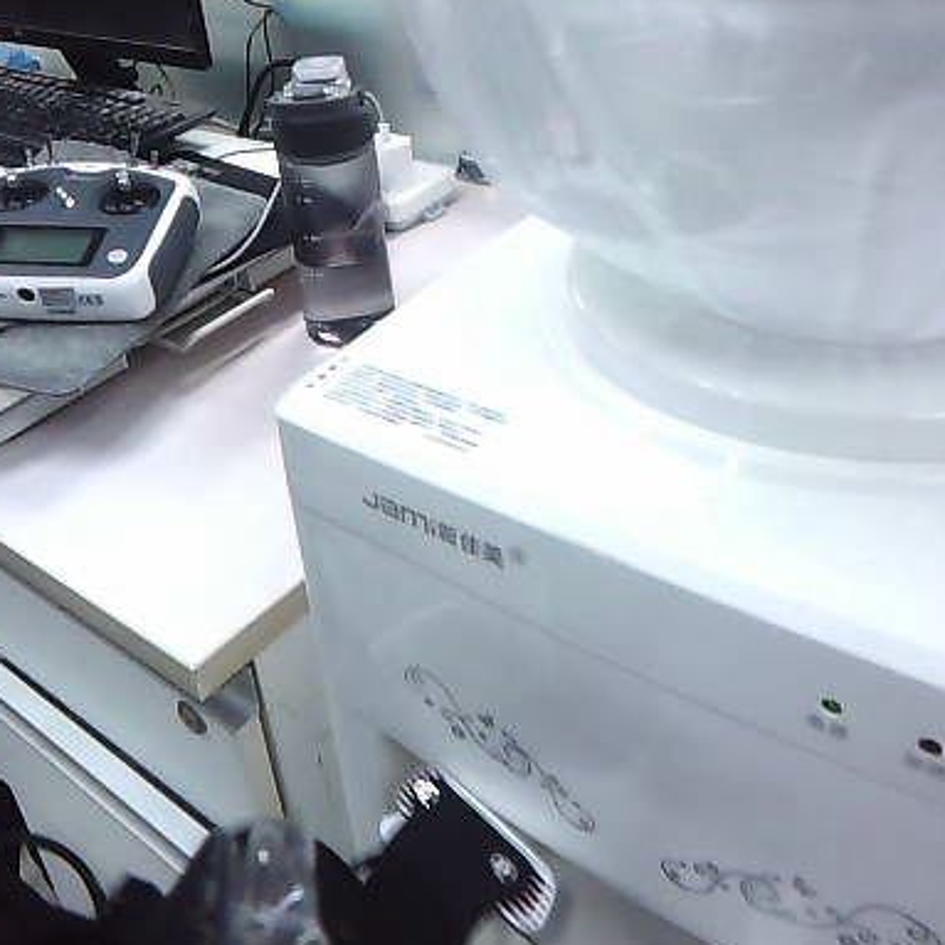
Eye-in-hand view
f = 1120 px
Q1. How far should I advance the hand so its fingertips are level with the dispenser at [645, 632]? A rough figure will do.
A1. Something like 18 centimeters.

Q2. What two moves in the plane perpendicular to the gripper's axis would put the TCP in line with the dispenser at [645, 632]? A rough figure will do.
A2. It's 9 centimeters to the right and 14 centimeters down in the gripper's frame.

